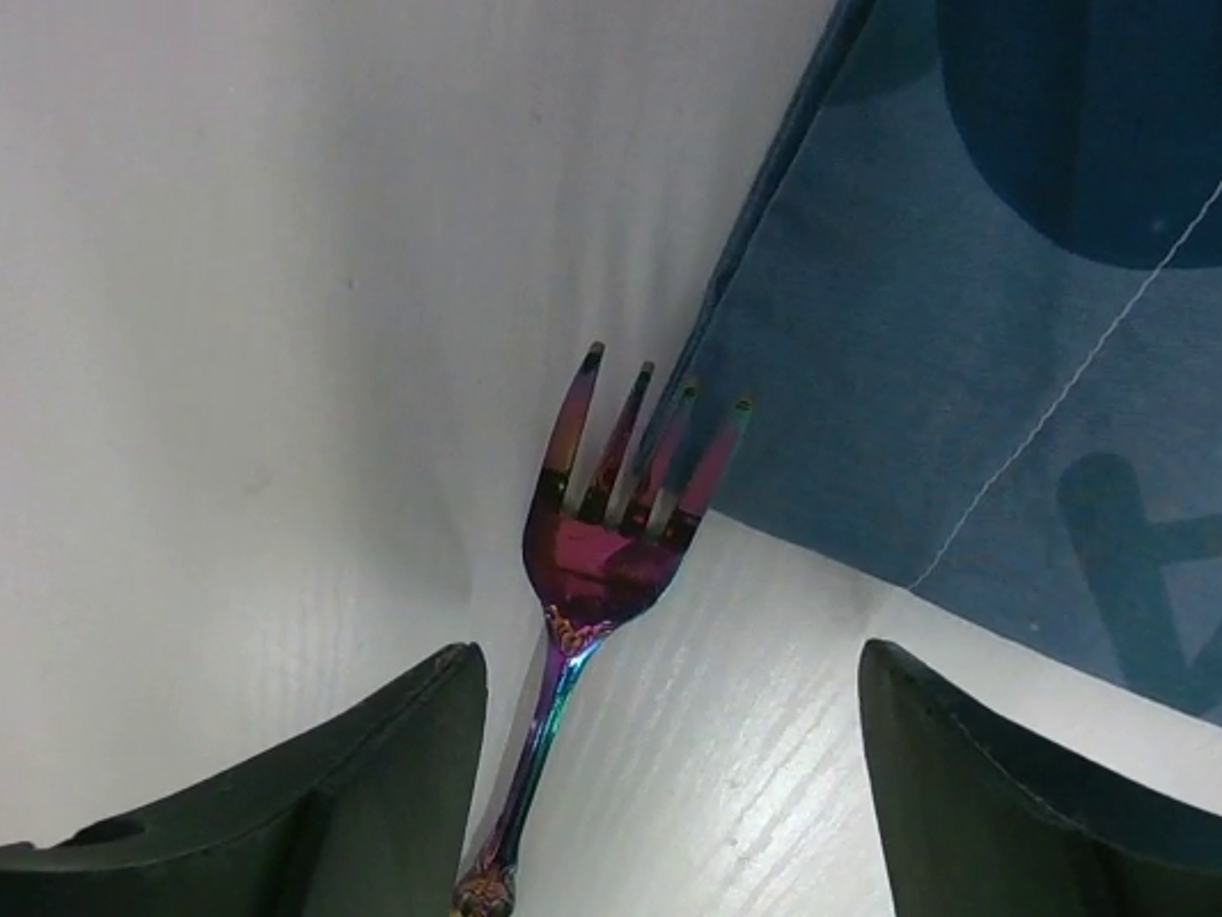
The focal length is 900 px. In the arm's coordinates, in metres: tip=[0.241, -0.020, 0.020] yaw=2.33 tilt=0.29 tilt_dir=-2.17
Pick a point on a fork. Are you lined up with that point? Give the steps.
Fork: at (601, 560)
Going straight down, the gripper lands at: (673, 623)
Offset right in the image: about -0.012 m
Offset up in the image: about 0.017 m
Image right, in the arm's axes = (cos(yaw), sin(yaw)) = (cos(2.33), sin(2.33)) = (-0.688, 0.725)
Image up, in the arm's axes = (-sin(yaw), cos(yaw)) = (-0.725, -0.688)
Move = offset right * image right + offset up * image up = -0.012 * (-0.688, 0.725) + 0.017 * (-0.725, -0.688) = (-0.004, -0.020) m
New position = tip + move = (0.241, -0.020) + (-0.004, -0.020) = (0.237, -0.040) m
Distance to move = sqrt((-0.004)^2 + (-0.020)^2) = 0.02040 m
Lined up (within 0.02 m)? 0.02040 >= 0.02, so no
